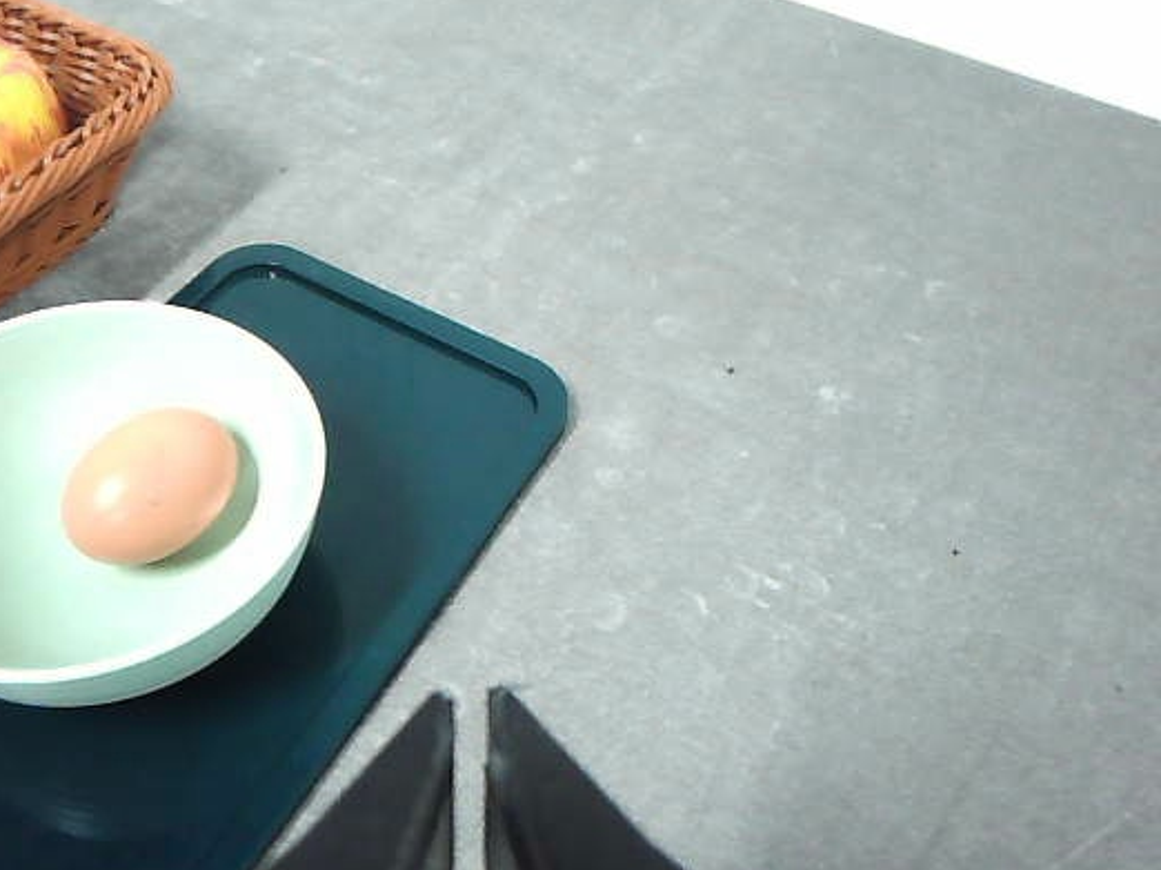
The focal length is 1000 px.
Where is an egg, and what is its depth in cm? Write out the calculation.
Location: (147, 488)
Edge pixels: (84, 554), (216, 421)
Apparent size = sqrt((216 - 84)**2 + (554 - 421)**2) = 187 px
True size ~ 5.7 cm
Distance = focal length * true size / apparent size = 1000 * 5.7 / 187 = 30.5 cm
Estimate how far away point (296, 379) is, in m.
0.312
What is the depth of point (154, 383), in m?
0.337
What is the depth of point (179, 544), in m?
0.311
